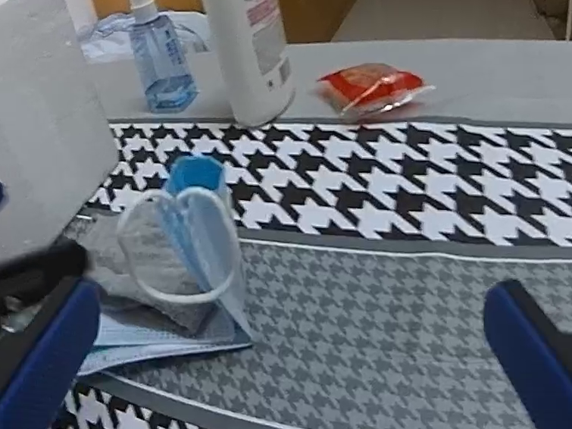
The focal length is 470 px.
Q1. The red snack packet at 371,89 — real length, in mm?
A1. Estimated 75 millimeters.

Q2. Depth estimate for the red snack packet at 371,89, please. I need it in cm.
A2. It's roughly 33.9 centimeters from the lens.

